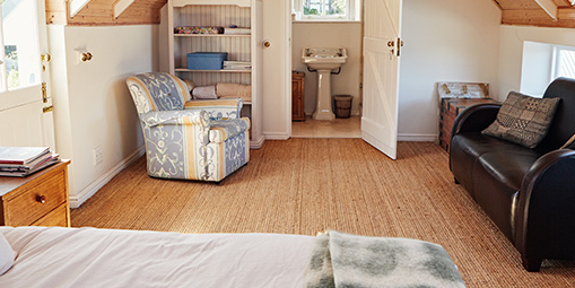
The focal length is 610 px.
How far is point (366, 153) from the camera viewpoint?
19.5 ft

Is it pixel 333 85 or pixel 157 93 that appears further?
pixel 333 85

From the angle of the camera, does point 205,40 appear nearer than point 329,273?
No

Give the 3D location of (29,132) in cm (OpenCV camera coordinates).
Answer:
(-156, -7, 373)

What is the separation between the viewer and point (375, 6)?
603cm

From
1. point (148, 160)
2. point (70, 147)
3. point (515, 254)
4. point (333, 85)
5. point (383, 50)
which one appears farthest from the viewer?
point (333, 85)

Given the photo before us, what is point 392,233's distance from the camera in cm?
375

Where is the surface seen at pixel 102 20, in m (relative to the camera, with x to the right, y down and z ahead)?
(-1.41, -0.94, 4.68)

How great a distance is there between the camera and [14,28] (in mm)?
3538

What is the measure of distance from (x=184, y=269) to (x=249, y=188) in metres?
2.94

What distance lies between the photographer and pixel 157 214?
13.5 feet

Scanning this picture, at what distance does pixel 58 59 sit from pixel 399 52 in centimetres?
289

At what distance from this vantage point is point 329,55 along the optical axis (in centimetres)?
793

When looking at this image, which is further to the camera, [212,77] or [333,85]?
[333,85]

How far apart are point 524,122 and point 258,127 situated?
2.83 meters

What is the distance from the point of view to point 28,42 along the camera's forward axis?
12.4ft

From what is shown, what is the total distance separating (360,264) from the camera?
1.76m

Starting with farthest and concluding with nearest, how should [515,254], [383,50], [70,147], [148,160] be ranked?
[383,50], [148,160], [70,147], [515,254]

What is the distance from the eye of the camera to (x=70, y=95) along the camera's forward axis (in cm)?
415

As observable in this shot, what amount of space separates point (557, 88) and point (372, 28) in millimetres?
2307

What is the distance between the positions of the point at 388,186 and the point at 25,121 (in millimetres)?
2640

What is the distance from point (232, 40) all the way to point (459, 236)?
3.67 metres

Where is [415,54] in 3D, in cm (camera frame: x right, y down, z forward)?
(134, -94, 634)
